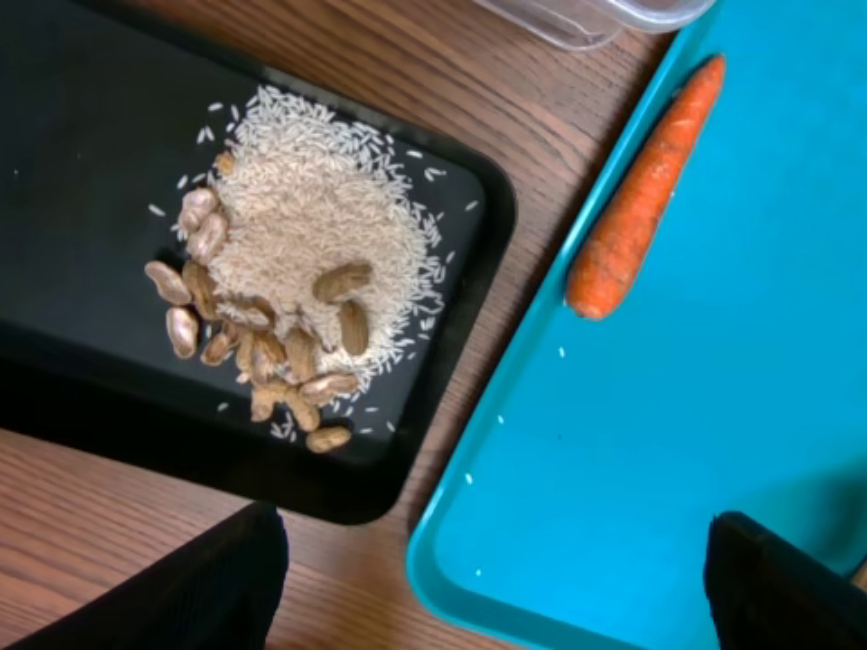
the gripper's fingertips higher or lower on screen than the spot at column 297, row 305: lower
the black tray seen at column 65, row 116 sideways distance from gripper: 18.5 cm left
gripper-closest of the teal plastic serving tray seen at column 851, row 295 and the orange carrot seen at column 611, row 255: the orange carrot
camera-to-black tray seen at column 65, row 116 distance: 24.9 cm
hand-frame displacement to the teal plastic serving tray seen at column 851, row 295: 18.7 cm right, then 4.8 cm down, then 21.4 cm forward
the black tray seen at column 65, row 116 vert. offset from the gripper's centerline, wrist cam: 4.4 cm up
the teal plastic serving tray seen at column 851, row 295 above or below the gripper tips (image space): above
